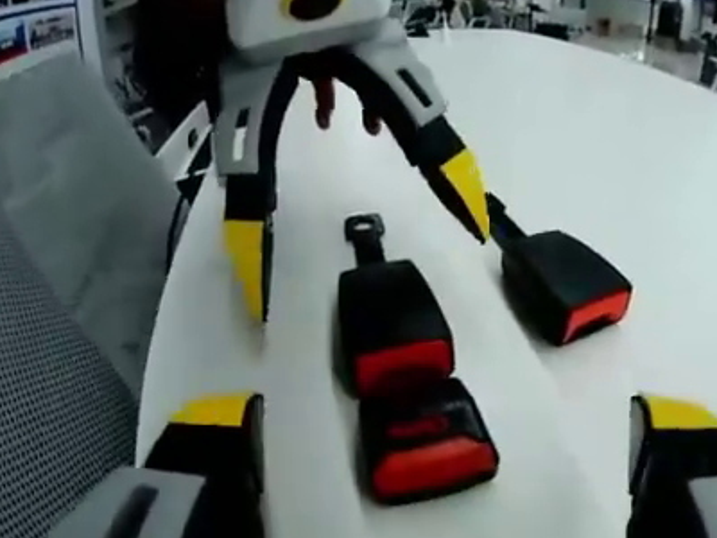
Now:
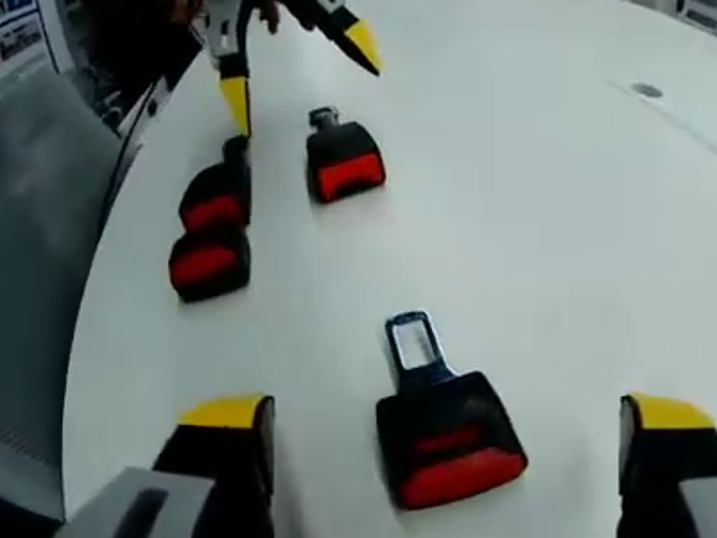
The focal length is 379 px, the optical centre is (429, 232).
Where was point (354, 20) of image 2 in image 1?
moved
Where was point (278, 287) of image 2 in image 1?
[538, 471]
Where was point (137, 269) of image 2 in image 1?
hidden
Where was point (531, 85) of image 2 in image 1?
[679, 187]
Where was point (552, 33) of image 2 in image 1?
[656, 120]
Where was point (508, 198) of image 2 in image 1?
out of view
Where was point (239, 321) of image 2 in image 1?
[492, 526]
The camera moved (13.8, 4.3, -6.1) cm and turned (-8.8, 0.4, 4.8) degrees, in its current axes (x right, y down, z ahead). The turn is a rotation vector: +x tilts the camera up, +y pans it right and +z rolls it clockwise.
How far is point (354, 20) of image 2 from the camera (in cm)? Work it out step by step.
In image 1: it moved, so can't triangulate
Depth ≈ 27.3 cm
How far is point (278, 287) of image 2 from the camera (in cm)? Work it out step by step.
In image 1: (538, 471)
Lens distortion: too large to triangulate
Depth ≈ 20.5 cm
